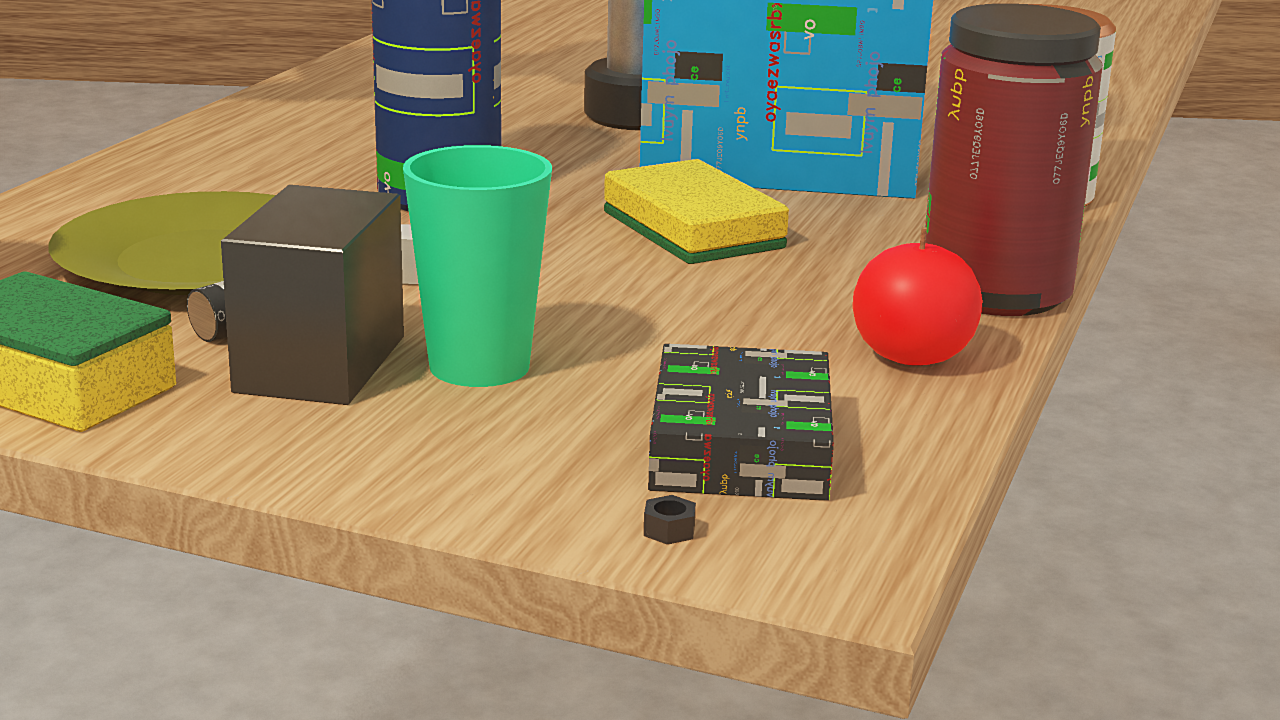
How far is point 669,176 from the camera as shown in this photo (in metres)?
1.045

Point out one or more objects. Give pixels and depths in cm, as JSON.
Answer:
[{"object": "cup", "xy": [478, 257], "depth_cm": 79.8}, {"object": "sponge", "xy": [696, 211], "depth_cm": 98.9}]

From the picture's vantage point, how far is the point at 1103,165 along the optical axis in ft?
3.841

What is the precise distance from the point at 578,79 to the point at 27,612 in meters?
1.077

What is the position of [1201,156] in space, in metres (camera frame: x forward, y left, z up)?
(3.811, -1.168, 0.423)

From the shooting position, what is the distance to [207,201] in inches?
40.10

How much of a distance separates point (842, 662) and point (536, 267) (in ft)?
0.840

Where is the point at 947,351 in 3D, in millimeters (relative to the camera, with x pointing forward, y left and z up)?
(846, -142, 4)

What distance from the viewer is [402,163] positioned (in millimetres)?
1034

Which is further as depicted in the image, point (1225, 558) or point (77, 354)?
point (1225, 558)

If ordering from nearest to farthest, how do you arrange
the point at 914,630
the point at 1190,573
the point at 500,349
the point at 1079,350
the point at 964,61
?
the point at 914,630, the point at 500,349, the point at 964,61, the point at 1190,573, the point at 1079,350

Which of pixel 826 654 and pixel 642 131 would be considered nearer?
pixel 826 654

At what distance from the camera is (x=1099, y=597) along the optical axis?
214.3 centimetres

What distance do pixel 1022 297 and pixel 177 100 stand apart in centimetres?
334.8

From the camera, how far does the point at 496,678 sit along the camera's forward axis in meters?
1.953

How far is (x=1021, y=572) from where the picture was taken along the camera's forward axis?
2192 millimetres

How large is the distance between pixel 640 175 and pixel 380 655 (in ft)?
3.519

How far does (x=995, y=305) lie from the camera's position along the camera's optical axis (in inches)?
36.16
